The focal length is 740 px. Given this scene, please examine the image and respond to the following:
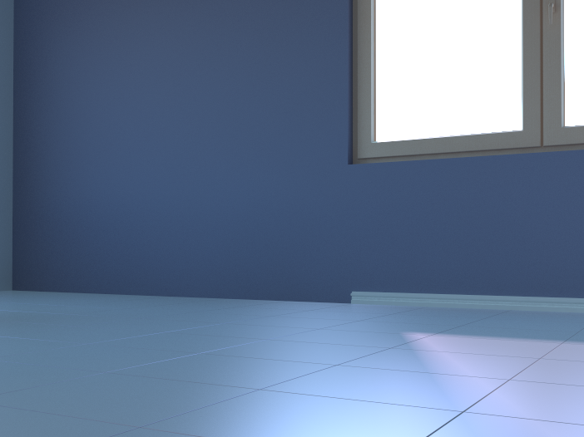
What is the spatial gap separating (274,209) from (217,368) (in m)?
2.39

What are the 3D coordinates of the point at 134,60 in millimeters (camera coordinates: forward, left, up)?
(4509, 964, 968)

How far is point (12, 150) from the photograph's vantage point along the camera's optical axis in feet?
16.3

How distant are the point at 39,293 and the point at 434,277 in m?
2.49

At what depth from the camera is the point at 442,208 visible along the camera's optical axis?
357cm

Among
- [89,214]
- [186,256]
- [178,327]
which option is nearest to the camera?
[178,327]

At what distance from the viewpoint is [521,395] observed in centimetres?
135

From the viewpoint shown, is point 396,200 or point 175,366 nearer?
point 175,366

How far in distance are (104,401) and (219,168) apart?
117 inches

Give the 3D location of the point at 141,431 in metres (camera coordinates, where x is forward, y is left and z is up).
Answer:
(1.06, 0.22, -0.31)

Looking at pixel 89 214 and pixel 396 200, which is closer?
pixel 396 200

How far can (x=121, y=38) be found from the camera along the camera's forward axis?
4565 millimetres

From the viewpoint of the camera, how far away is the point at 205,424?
1.11 metres

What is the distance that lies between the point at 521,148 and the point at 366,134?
0.77m

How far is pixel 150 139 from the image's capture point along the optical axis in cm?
442

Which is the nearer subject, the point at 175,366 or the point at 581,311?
the point at 175,366

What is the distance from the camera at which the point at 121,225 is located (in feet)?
14.8

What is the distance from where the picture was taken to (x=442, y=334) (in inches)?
93.1

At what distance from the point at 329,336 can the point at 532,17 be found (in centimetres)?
200

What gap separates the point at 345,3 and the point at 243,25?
0.62 meters

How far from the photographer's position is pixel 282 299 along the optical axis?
3956mm

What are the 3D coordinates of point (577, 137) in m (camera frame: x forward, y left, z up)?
(3.34, -1.27, 0.36)

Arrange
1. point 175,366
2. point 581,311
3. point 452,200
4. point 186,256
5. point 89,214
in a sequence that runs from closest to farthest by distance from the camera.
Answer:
point 175,366 < point 581,311 < point 452,200 < point 186,256 < point 89,214
